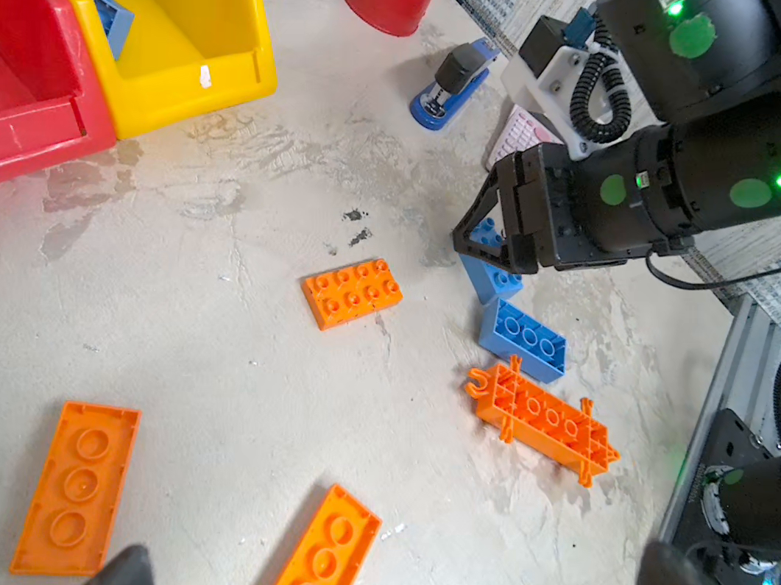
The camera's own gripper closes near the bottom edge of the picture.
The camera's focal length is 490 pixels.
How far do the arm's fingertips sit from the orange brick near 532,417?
258 mm in a straight line.
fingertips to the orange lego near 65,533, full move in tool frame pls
The TCP reaches the orange lego near 65,533 after a tool-frame translation of 133 mm to the left, 91 mm down and 79 mm forward.
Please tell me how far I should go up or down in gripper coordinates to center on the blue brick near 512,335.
In the gripper's frame, the vertical correction needed to align with the blue brick near 512,335 is 105 mm down.
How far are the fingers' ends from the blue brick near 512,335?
Around 276 mm, I'd say.
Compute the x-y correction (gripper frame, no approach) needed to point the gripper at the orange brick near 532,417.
You'd move 96 mm to the right and 138 mm down.
